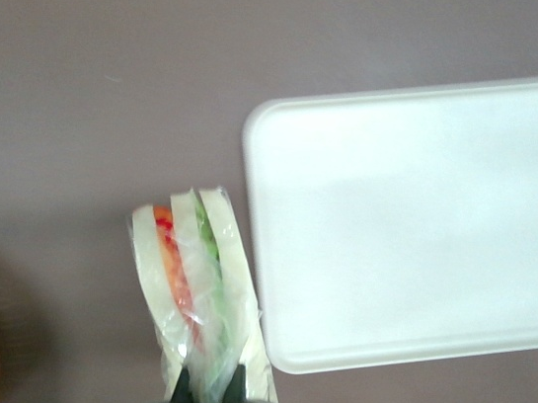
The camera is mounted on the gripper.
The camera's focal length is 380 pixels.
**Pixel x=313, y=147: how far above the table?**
It's 0.0 centimetres up.

